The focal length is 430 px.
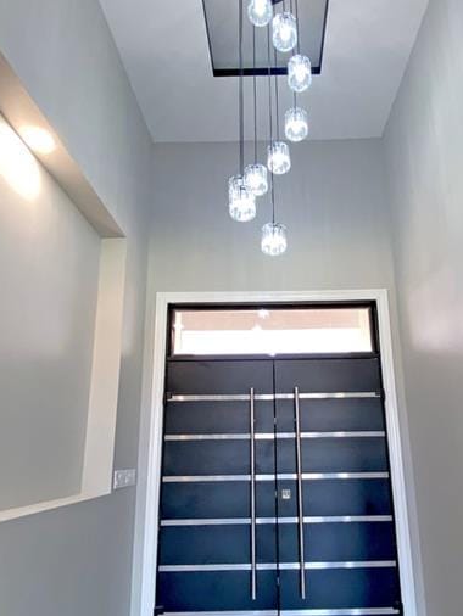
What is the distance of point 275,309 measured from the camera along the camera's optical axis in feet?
11.1

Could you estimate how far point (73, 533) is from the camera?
77.3 inches

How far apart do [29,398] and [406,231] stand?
2.57 m

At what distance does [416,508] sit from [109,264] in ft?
8.49

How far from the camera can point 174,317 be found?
11.3 ft

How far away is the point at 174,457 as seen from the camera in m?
3.01

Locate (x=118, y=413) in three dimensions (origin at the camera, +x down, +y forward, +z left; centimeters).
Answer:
(65, 262, 68)

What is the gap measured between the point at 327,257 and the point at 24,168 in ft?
6.95

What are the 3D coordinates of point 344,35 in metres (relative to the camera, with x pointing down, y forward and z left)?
(-1.70, 2.96, -0.73)

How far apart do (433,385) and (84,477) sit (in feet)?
6.91

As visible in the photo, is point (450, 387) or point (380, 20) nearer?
point (450, 387)

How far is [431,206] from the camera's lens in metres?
2.58

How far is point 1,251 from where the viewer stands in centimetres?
183

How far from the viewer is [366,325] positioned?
10.8 feet

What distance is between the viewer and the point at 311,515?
2.77 meters

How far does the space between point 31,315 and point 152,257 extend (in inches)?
63.8

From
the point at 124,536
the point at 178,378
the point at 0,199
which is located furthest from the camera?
the point at 178,378

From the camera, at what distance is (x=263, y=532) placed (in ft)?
9.07

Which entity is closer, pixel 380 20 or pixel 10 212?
pixel 10 212

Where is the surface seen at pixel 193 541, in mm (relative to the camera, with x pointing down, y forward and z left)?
(1598, 2791, 264)

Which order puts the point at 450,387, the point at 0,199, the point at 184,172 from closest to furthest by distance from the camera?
the point at 0,199 < the point at 450,387 < the point at 184,172

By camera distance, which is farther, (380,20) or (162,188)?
(162,188)

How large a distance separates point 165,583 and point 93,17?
11.2 ft
